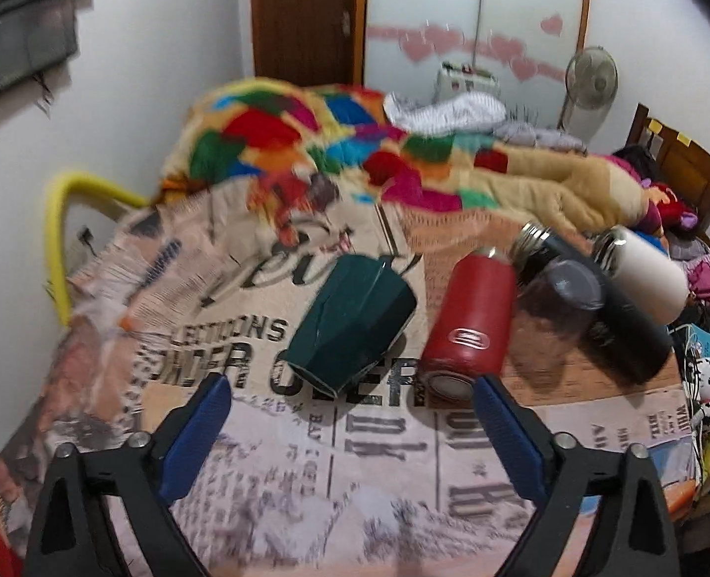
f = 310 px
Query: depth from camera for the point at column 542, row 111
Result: 159.7cm.
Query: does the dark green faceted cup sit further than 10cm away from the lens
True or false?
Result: True.
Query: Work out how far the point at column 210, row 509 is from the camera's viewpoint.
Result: 15.6cm.
